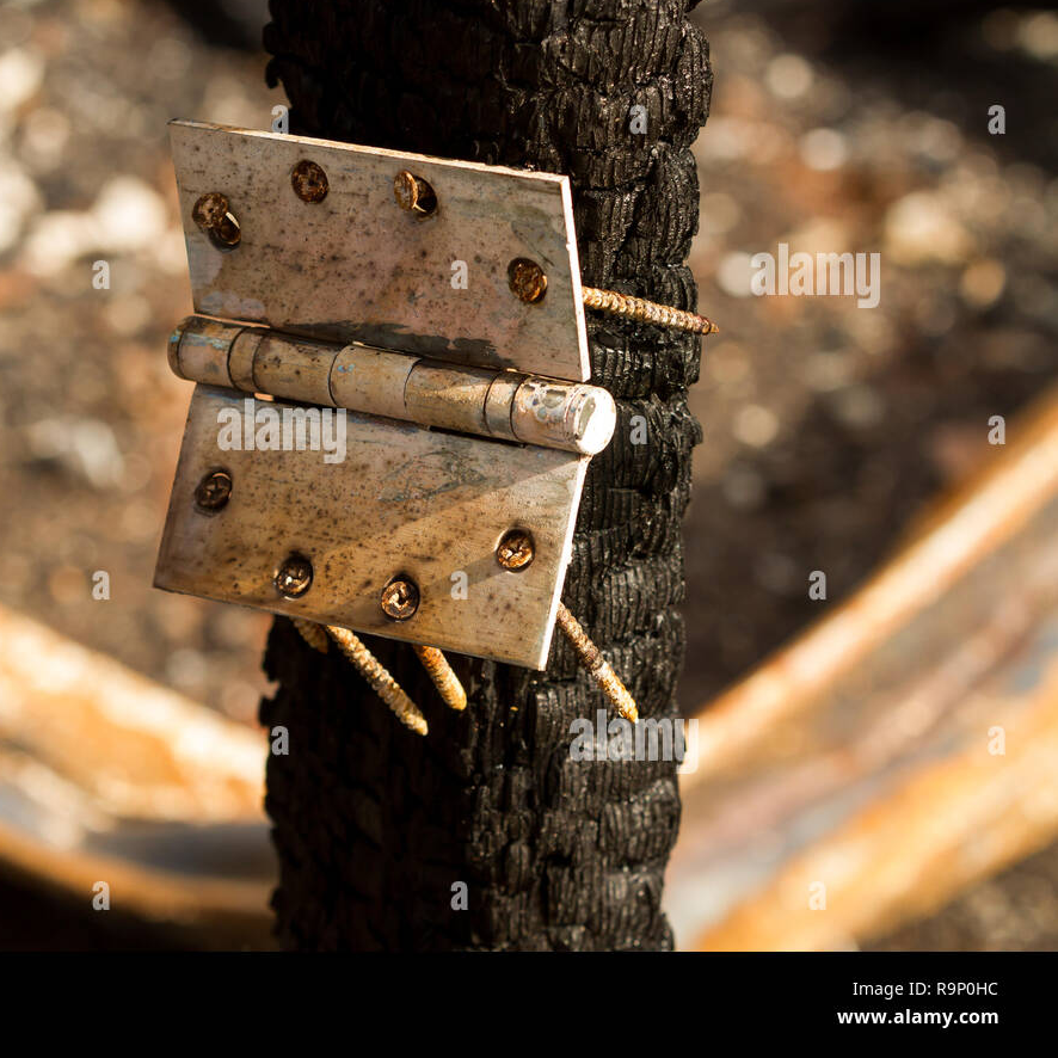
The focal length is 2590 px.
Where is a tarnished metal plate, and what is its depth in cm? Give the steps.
Position in the image: (373, 526)
Opposite edges: (173, 491), (567, 557)
Size in the image = √((567 - 173)² + (557 - 491)²) = 399 px
Real size ≈ 8.4 cm
Distance = focal length × real size / size in the image = 2590 × 8.4 / 399 = 54.5 cm
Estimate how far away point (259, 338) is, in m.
0.548
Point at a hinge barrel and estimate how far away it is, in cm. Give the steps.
Position in the image: (392, 385)
Opposite edges: (168, 344), (613, 424)
Size in the image = √((613 - 168)² + (424 - 344)²) = 452 px
Real size ≈ 9.3 cm
Distance = focal length × real size / size in the image = 2590 × 9.3 / 452 = 53.3 cm
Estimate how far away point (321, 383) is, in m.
0.541
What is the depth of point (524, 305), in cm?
52.3
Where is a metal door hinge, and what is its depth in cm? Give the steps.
Position in the image: (379, 392)
Opposite edges: (318, 140), (448, 649)
Size in the image = √((448 - 318)² + (649 - 140)²) = 525 px
Real size ≈ 10.9 cm
Distance = focal length × real size / size in the image = 2590 × 10.9 / 525 = 53.8 cm
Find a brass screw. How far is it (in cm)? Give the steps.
Position in the image: (643, 309)
Opposite edges: (509, 276), (717, 330)
Size in the image = √((717 - 509)² + (330 - 276)²) = 215 px
Real size ≈ 4.5 cm
Distance = focal length × real size / size in the image = 2590 × 4.5 / 215 = 54.2 cm
